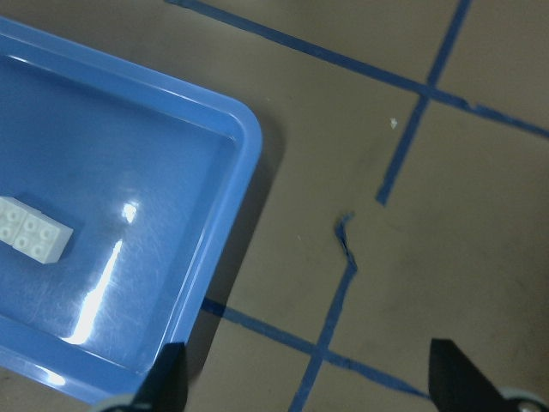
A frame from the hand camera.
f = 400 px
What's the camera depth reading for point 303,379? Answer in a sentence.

The depth is 329 mm.

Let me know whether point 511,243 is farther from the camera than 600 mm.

no

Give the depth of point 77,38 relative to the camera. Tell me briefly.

365 mm or so.

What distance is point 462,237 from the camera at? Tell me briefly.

326 mm or so.

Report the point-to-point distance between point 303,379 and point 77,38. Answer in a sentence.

They're about 362 mm apart.

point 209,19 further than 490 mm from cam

no

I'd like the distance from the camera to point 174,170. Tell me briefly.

348 mm, roughly.

